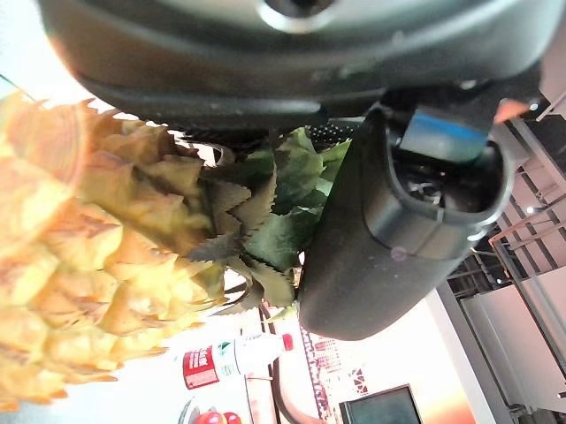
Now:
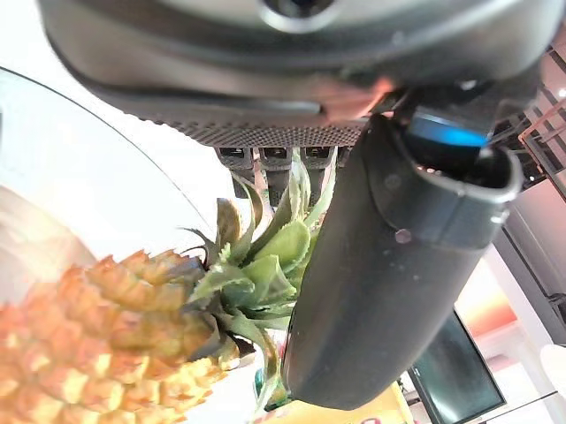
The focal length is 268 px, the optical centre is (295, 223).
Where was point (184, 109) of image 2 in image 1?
on the gripper
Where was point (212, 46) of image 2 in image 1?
on the gripper
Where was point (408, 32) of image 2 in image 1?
on the gripper
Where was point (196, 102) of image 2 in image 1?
on the gripper
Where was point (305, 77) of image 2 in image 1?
on the gripper
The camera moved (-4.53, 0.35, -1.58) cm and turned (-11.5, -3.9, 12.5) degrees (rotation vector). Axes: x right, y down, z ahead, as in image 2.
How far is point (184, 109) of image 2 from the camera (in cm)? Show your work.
Match in image 1: it moves with the camera, so can't triangulate
Depth by eye ≈ 5.8 cm
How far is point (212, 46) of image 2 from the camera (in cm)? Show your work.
Match in image 1: it moves with the camera, so can't triangulate
Depth by eye ≈ 4.3 cm
